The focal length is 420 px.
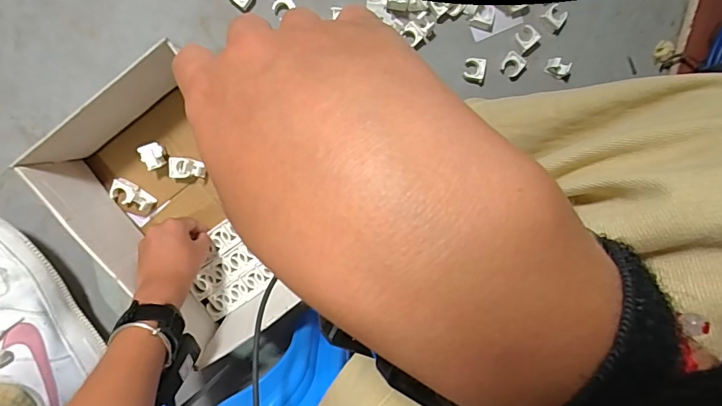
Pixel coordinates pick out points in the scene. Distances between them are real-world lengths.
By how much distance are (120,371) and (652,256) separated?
14.32 inches

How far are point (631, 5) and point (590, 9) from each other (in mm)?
64

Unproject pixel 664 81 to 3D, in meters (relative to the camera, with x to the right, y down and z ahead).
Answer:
(0.160, -0.064, 0.223)

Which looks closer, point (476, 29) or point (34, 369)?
point (34, 369)

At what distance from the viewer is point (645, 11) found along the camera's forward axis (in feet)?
1.917

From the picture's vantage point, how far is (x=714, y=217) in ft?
0.478

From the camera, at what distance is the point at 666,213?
15.2 cm

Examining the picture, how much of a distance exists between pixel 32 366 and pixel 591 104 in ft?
2.003

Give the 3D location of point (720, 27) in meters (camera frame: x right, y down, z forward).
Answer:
(0.469, -0.230, 0.553)

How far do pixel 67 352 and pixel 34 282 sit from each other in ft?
0.308

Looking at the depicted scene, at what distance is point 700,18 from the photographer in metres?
0.561

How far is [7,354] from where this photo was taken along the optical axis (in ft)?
1.534

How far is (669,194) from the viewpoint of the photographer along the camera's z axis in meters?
0.154

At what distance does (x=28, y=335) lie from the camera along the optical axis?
49.0 centimetres

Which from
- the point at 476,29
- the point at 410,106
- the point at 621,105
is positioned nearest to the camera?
the point at 410,106

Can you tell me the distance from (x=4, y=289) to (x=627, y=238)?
0.608m

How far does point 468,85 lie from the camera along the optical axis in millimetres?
581

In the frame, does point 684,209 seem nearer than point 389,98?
No

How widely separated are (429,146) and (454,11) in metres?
0.535

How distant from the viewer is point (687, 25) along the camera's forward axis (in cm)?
56.9

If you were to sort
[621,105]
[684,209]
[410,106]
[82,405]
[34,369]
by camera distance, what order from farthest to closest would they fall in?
[34,369] → [82,405] → [621,105] → [684,209] → [410,106]

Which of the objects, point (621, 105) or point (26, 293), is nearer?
point (621, 105)

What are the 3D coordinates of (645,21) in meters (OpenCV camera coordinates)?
(0.393, -0.250, 0.585)
